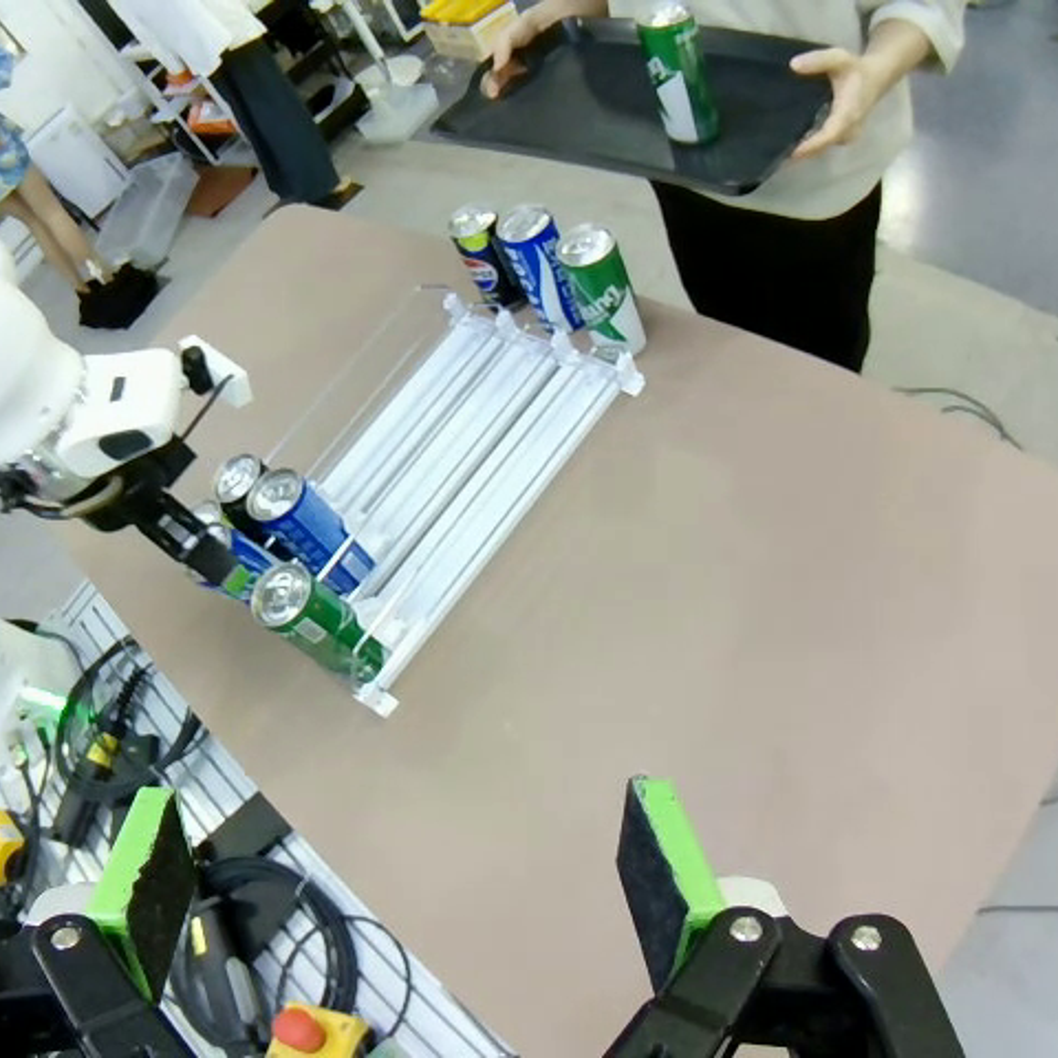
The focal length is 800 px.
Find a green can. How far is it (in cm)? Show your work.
Position in the image: (292, 605)
Endpoints: (302, 649), (338, 596)
Size in the image = sqrt((338 - 302)**2 + (649 - 596)**2) = 64 px
True size ~ 4.8 cm
Distance = focal length * true size / size in the image = 800 * 4.8 / 64 = 60.0 cm
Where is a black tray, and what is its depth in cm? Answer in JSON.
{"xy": [589, 120], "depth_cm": 69.3}
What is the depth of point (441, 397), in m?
0.794
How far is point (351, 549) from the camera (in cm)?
69.4
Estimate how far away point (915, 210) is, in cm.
167.6
